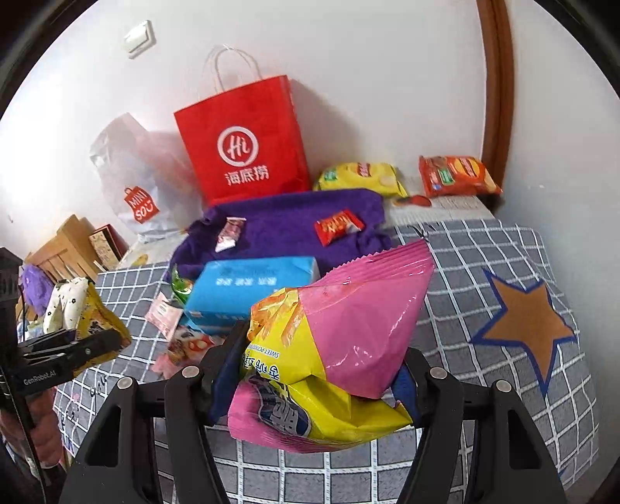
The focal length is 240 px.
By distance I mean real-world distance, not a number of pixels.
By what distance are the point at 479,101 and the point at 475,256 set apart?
39.9 centimetres

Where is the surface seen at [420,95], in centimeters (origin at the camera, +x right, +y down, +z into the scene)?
(22.9, -36.5, 38.7)

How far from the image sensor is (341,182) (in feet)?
1.50

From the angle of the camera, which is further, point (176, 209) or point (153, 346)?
point (176, 209)

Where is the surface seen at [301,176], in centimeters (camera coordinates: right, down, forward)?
(-2.7, -17.0, 44.8)

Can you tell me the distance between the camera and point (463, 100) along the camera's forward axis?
1.219 ft

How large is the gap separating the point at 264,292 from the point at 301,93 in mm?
419

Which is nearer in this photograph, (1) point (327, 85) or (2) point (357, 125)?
(1) point (327, 85)

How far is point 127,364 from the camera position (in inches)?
9.96

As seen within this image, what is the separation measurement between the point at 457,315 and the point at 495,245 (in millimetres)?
172

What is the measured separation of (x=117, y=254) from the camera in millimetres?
703

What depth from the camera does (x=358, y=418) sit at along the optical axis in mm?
72

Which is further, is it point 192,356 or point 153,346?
point 153,346

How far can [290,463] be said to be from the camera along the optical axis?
6.36 inches

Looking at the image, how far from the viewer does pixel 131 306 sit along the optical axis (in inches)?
13.65

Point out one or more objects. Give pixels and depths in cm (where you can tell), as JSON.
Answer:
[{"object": "brown star", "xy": [527, 321]}, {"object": "orange chip bag", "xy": [457, 174], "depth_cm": 43.0}, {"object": "yellow chip bag", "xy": [360, 176], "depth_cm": 46.1}]

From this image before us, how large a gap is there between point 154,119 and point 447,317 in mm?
719

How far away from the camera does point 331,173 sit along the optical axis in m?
0.47
